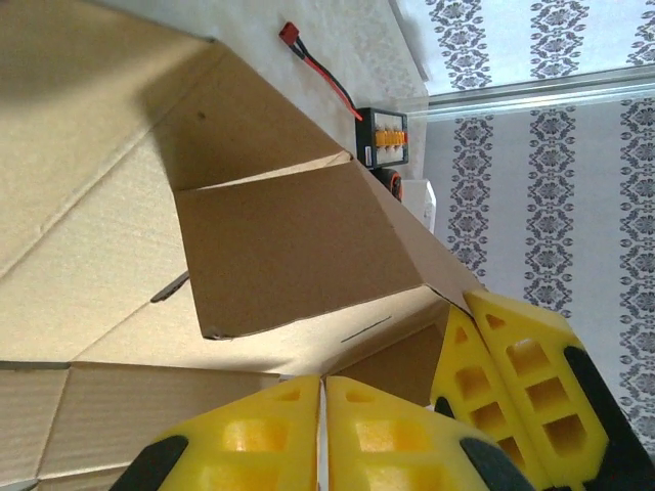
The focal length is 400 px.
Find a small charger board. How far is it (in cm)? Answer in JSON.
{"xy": [383, 147], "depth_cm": 47.4}
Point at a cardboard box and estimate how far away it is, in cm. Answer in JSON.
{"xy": [362, 271], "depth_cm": 11.1}
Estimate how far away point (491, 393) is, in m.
0.130
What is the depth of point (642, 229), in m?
0.617
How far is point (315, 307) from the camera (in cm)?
10.5
